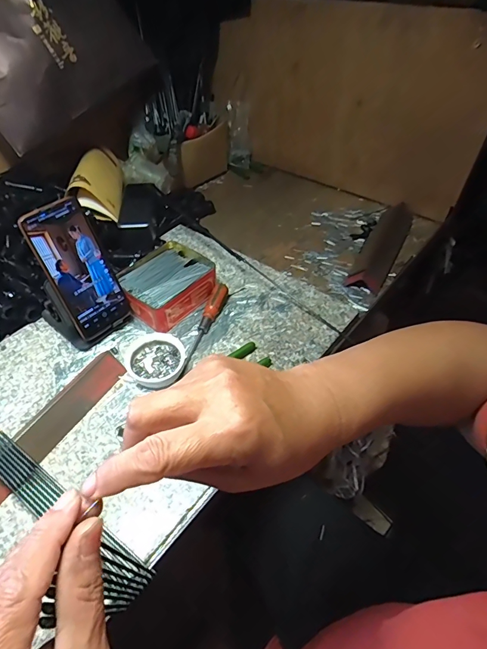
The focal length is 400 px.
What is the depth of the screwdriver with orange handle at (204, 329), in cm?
52.7
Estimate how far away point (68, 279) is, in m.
0.490
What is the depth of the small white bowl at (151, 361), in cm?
49.3
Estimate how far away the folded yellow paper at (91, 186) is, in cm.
69.6
